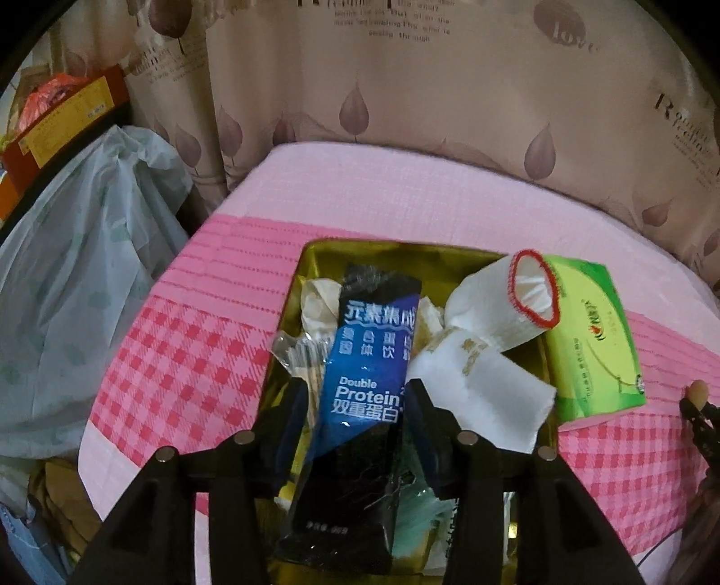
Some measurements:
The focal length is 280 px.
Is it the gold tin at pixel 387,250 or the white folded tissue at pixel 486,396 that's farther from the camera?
Depth comparison of the gold tin at pixel 387,250 and the white folded tissue at pixel 486,396: the farther is the gold tin.
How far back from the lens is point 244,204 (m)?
In camera coordinates, point 244,204 has a depth of 0.326 m.
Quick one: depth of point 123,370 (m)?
From the viewpoint of this photo, point 123,370 is 0.200 m away.
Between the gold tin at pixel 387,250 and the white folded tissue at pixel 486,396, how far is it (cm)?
The real-world distance between the white folded tissue at pixel 486,396 and the gold tin at pixel 387,250 is approximately 13.3 cm.
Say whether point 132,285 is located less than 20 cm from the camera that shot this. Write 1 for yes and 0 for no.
0
